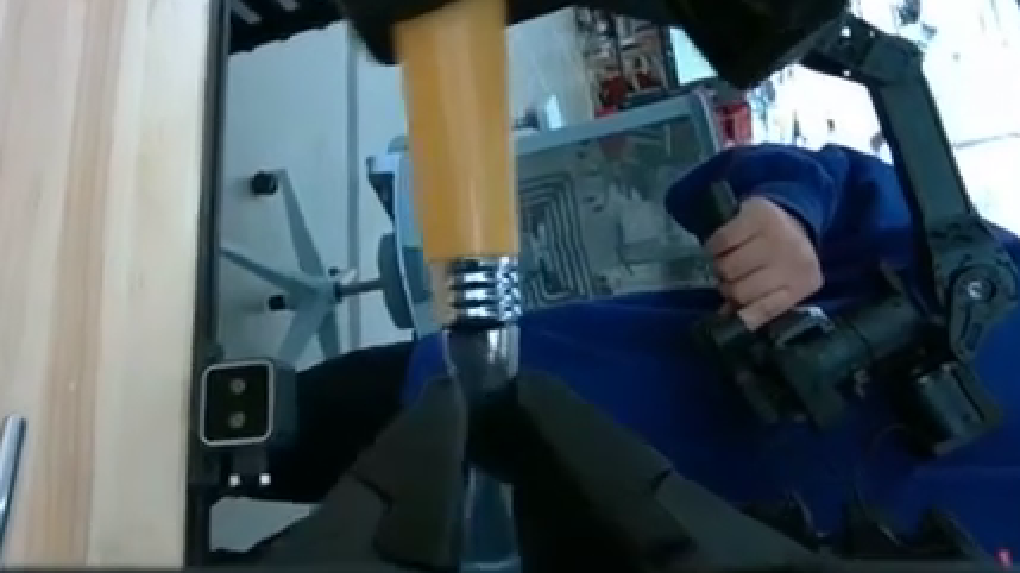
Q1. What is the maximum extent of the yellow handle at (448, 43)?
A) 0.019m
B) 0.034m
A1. B)

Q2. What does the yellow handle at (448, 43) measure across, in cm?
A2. 1.3cm.

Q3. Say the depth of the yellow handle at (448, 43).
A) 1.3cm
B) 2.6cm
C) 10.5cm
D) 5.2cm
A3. C)

